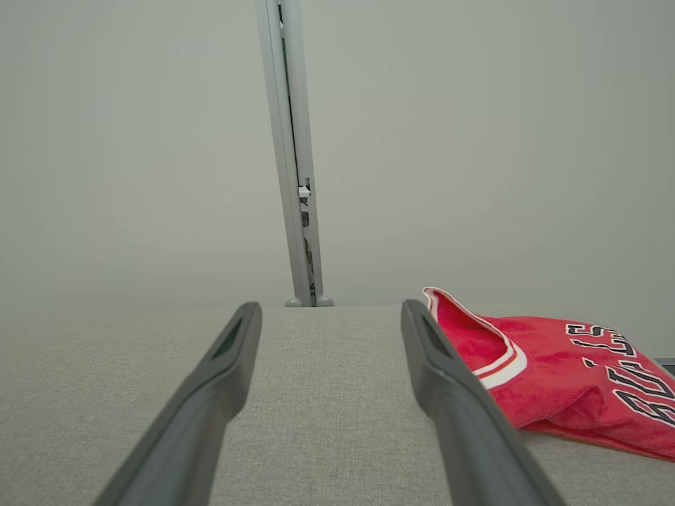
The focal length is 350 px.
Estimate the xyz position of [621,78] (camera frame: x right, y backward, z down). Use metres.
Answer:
(0.483, -0.588, -0.298)

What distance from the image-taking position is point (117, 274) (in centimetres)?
76.7

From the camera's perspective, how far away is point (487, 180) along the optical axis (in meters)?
0.67

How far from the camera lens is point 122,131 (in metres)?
0.66

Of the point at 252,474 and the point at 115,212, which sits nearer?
the point at 252,474

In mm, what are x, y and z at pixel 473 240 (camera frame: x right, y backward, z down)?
(275, -716, -25)

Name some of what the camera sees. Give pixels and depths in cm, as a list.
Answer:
- red jersey [581,373]: 28.3 cm

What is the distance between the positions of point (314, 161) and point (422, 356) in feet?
2.07

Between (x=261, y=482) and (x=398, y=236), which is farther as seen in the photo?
(x=398, y=236)

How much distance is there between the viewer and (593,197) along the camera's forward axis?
66.4 centimetres

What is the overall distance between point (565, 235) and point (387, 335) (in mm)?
507

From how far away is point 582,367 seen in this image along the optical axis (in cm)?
30.0

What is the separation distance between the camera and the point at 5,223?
0.72 meters

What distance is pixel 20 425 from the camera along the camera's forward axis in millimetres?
295

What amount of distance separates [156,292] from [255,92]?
0.49m

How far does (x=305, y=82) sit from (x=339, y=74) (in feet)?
0.21

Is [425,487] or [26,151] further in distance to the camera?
[26,151]

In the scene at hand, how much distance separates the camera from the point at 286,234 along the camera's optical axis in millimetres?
734
